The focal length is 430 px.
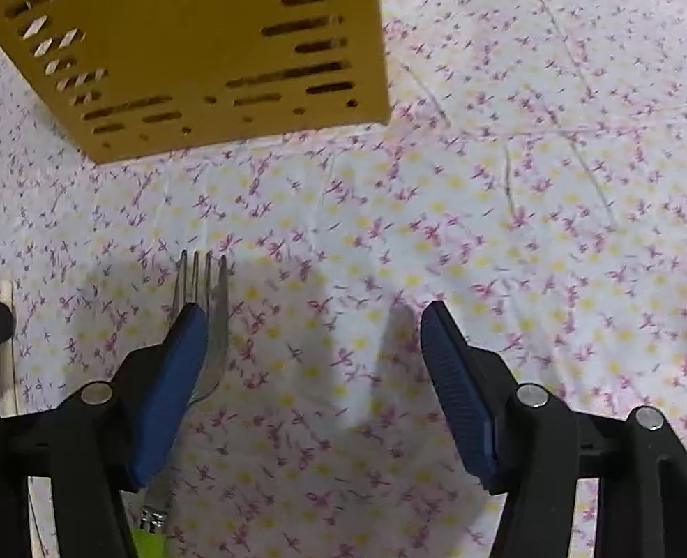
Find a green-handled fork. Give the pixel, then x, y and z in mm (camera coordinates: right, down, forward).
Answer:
(218, 337), at (-43, 22, 146)

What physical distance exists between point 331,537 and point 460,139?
0.15 meters

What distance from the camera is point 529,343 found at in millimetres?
132

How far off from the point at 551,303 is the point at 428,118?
0.300 ft

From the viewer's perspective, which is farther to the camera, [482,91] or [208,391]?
[482,91]

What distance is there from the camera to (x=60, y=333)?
0.502 feet

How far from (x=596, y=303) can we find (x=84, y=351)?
0.630ft

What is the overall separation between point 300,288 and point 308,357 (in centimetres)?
2.5

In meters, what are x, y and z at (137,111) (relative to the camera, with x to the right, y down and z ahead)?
(-0.088, -0.069, 0.159)

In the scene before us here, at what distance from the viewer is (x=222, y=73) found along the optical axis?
0.475 ft

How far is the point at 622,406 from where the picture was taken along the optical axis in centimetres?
11.8

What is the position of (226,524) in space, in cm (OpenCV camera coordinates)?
(-3.6, 8.3, 12.2)

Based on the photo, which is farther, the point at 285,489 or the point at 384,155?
the point at 384,155

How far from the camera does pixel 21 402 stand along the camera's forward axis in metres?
0.14

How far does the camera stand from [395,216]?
0.510 feet

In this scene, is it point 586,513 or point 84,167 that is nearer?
point 586,513

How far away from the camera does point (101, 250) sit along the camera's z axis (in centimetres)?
16.6

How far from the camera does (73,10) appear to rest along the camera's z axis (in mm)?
107
